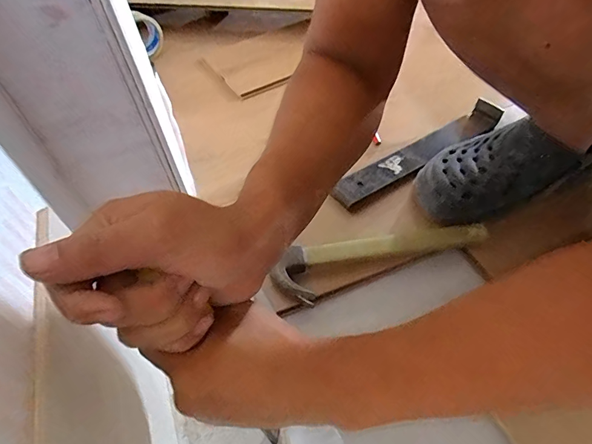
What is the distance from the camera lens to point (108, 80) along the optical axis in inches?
13.17

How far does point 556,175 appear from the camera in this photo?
51.1 cm

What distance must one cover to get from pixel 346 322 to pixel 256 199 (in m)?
0.27

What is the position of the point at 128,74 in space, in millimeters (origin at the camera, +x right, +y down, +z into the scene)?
(-143, -126, 338)

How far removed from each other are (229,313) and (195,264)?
64 mm

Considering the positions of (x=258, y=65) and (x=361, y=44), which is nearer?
(x=361, y=44)

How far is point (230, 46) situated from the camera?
891mm

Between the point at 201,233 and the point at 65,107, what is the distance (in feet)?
0.70

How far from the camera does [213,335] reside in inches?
9.77

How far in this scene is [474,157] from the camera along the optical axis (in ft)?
1.73

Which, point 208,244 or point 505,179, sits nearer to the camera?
point 208,244

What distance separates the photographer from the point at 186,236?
212 millimetres

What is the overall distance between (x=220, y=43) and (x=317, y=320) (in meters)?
0.71

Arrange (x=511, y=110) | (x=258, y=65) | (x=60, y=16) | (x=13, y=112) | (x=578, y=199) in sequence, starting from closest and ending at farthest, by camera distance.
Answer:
1. (x=60, y=16)
2. (x=13, y=112)
3. (x=578, y=199)
4. (x=511, y=110)
5. (x=258, y=65)

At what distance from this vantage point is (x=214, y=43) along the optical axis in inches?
35.54

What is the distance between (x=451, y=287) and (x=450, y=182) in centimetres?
13.6

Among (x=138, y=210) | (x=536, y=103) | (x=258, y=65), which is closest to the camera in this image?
(x=138, y=210)

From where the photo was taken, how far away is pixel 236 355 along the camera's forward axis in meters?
0.25

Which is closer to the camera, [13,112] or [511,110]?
[13,112]

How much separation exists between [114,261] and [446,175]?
44.1 cm

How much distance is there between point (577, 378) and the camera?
0.22 m

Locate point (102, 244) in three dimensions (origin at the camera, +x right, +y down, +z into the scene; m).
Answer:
(-0.097, 0.011, 0.199)

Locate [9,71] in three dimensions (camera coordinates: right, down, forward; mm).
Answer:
(-217, -114, 301)
